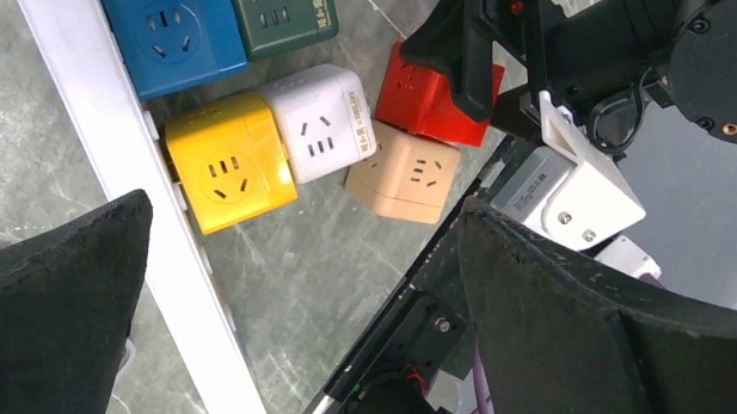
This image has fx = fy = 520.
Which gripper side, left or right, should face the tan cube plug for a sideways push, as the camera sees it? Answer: right
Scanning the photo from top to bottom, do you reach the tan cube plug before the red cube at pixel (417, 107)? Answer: no
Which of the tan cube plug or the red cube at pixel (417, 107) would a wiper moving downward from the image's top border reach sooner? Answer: the red cube
